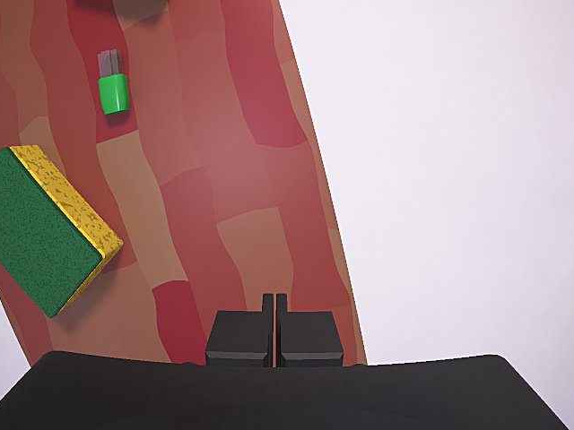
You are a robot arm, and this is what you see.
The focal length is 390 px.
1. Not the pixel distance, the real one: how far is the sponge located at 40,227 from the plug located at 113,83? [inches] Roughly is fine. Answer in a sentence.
The distance is about 3 inches.
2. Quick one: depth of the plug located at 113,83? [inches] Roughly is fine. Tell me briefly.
7 inches from the camera.
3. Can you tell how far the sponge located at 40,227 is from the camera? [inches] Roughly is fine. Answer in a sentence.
It's roughly 7 inches from the lens.
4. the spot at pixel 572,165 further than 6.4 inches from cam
yes
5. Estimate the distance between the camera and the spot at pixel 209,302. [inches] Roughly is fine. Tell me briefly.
Estimated at 9 inches.
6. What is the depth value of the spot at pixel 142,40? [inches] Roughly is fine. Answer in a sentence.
The spot at pixel 142,40 sits about 8 inches away.
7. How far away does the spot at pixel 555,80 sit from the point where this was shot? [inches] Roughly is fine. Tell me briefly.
Looks like 8 inches.
